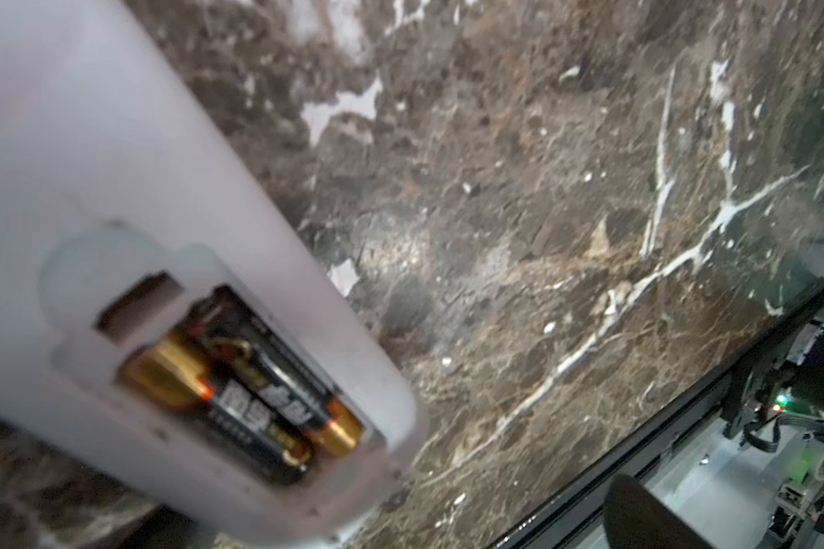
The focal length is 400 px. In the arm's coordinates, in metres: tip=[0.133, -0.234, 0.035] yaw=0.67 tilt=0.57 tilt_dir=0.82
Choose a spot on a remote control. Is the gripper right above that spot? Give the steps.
Remote control: pixel (7, 174)
Where the gripper would land: (354, 428)
Offset right in the picture ≈ -0.050 m
Offset up in the picture ≈ 0.074 m
Picture right, in the arm's axes = (cos(yaw), sin(yaw)) = (cos(0.67), sin(0.67)) = (0.784, 0.621)
Picture up, in the arm's axes = (-sin(yaw), cos(yaw)) = (-0.621, 0.784)
Move = offset right · picture right + offset up · picture up = -0.050 · (0.784, 0.621) + 0.074 · (-0.621, 0.784) = (-0.085, 0.027) m
Target = tip + move = (0.133, -0.234) + (-0.085, 0.027) = (0.048, -0.207) m
Distance to move = √((-0.085)² + 0.027²) = 0.089 m
Lined up (within 0.02 m)? 0.089 ≥ 0.02, so no
